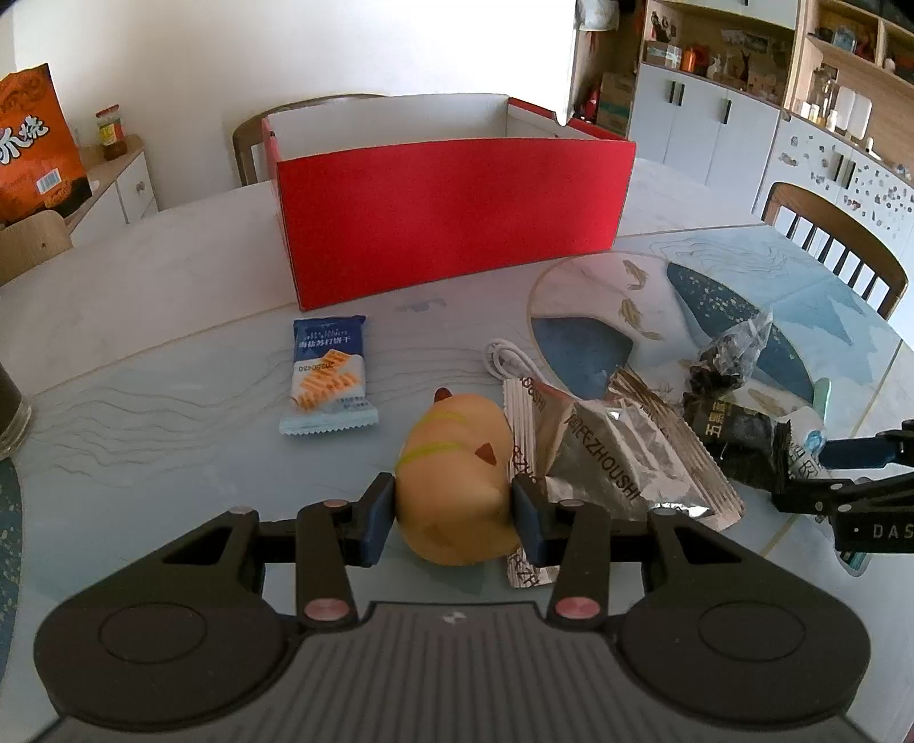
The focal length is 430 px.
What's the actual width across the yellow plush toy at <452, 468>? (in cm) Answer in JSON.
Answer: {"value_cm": 3.7}
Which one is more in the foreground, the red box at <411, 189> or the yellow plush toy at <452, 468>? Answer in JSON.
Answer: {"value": "yellow plush toy"}
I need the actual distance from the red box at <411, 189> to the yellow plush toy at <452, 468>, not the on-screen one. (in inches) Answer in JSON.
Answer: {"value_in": 7.3}
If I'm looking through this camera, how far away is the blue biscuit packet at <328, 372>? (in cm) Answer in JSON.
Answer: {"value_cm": 21.8}
